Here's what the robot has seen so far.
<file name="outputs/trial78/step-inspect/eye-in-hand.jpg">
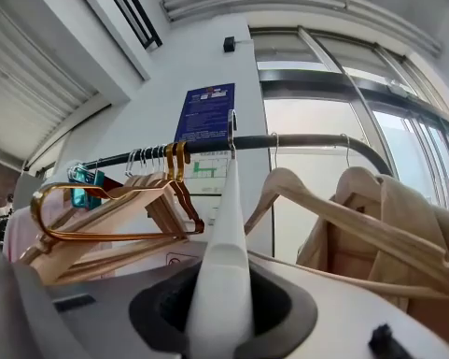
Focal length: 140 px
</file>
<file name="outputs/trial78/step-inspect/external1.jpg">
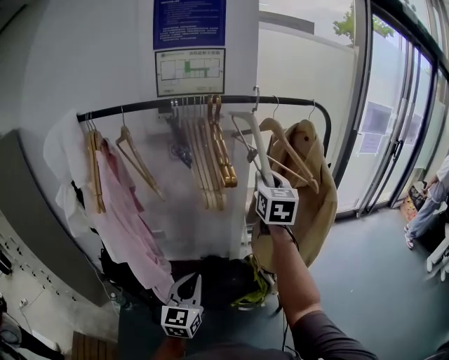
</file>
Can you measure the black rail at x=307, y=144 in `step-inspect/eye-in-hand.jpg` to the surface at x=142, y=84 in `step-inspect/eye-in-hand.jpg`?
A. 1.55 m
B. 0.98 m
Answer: A
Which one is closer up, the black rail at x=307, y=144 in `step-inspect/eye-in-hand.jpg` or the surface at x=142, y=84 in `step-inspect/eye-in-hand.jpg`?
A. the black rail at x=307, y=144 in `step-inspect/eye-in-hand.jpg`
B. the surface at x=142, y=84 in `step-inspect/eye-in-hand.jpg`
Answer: A
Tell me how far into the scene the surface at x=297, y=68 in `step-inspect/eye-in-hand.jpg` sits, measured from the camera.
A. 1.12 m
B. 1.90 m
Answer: A
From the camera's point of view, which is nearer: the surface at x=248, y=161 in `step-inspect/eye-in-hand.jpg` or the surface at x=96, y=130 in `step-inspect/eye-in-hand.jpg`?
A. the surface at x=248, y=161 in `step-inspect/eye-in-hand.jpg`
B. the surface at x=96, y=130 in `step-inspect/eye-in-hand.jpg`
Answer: A
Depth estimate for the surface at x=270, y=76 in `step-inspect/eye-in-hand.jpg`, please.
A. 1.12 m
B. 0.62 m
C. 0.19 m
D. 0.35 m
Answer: A
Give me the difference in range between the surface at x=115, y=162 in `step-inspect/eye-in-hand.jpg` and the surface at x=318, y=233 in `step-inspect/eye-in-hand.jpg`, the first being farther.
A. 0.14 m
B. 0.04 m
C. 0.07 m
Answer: C
